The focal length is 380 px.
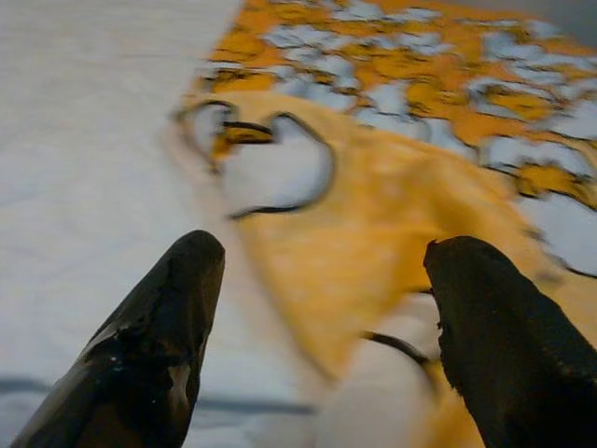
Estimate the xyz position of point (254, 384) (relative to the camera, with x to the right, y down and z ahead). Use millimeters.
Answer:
(-29, 110, 260)

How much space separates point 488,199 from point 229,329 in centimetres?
20.9

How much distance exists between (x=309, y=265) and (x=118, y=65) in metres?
0.552

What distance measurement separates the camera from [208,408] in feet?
0.839

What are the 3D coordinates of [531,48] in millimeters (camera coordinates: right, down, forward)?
(542, -405, 876)

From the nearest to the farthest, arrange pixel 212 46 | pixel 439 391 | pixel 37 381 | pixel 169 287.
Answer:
pixel 169 287 → pixel 439 391 → pixel 37 381 → pixel 212 46

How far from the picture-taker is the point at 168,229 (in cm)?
35.8

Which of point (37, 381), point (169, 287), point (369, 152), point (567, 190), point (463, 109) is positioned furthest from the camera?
point (463, 109)

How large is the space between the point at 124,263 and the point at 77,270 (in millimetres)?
37

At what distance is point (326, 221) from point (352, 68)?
1.496 ft

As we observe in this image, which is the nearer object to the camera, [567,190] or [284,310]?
[284,310]

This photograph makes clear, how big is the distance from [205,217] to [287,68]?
36.0 centimetres

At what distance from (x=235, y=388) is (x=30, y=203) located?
0.279 meters

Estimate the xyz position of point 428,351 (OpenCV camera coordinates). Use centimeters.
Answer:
(7.6, 7.4, 21.8)

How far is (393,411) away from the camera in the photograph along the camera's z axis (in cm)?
21.1

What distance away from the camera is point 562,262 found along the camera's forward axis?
0.350m

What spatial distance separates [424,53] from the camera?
77.3 cm

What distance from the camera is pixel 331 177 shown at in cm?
32.2

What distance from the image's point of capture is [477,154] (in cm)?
47.6

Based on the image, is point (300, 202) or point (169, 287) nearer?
point (169, 287)

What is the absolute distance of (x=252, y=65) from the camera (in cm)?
63.5

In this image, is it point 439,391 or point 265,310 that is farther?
point 265,310

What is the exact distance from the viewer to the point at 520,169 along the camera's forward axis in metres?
0.455
